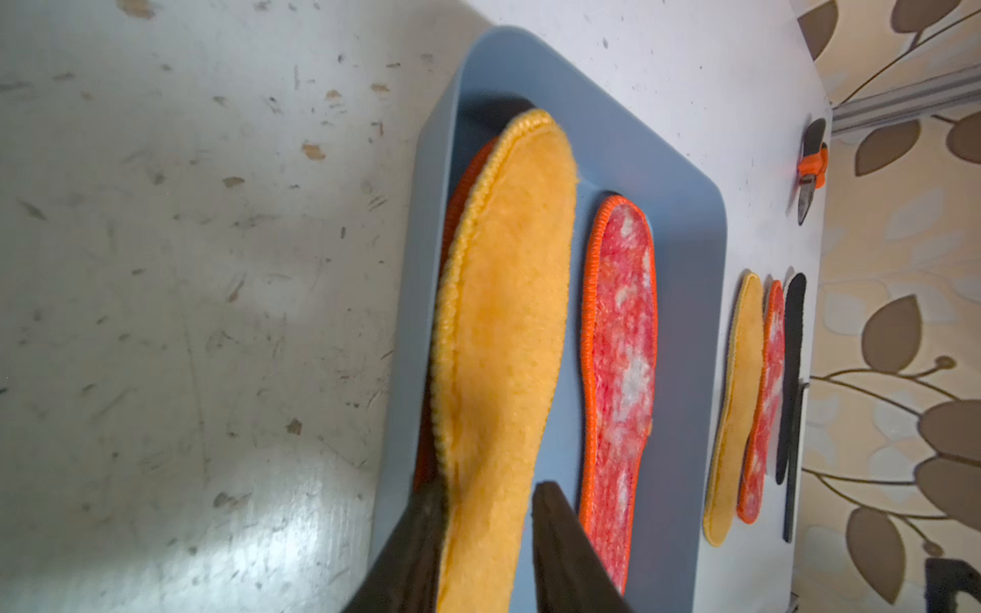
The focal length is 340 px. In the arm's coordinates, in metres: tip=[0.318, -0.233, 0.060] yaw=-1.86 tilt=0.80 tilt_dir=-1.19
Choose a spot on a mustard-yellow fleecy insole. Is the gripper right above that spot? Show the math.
Mustard-yellow fleecy insole: pixel (502, 301)
Spot straight below the gripper: (489, 497)
Error right in the image ~ 0.006 m
Error up in the image ~ 0.051 m
Image right, in the arm's axes = (cos(yaw), sin(yaw)) = (cos(-1.86), sin(-1.86)) = (-0.285, -0.958)
Image up, in the arm's axes = (-sin(yaw), cos(yaw)) = (0.958, -0.285)
Move = error right * image right + error up * image up = 0.006 * (-0.285, -0.958) + 0.051 * (0.958, -0.285) = (0.047, -0.020) m
Target = tip + move = (0.318, -0.233) + (0.047, -0.020) = (0.365, -0.253) m
Distance to move = sqrt(0.047**2 + (-0.020)**2) = 0.051 m
Lined up (within 0.02 m)? 0.051 >= 0.02, so no
